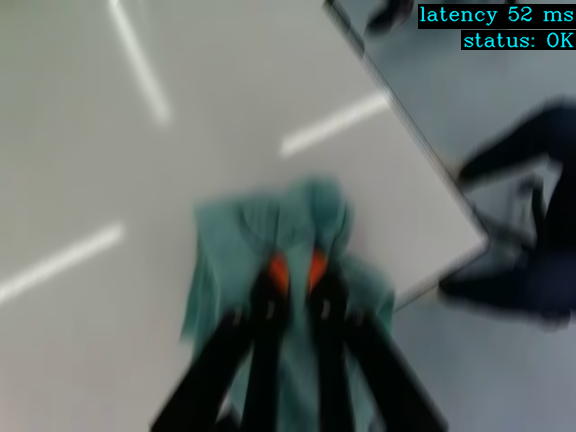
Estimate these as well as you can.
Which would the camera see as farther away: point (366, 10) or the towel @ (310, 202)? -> point (366, 10)
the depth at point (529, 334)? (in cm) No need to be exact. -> 97
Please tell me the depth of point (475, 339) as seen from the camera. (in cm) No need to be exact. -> 96
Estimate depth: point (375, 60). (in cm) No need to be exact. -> 116
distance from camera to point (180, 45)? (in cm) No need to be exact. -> 24
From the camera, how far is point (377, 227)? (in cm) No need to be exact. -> 22
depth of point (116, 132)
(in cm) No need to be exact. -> 23
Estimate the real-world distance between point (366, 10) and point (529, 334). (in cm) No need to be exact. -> 187
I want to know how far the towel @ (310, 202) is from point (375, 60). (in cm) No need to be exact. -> 139
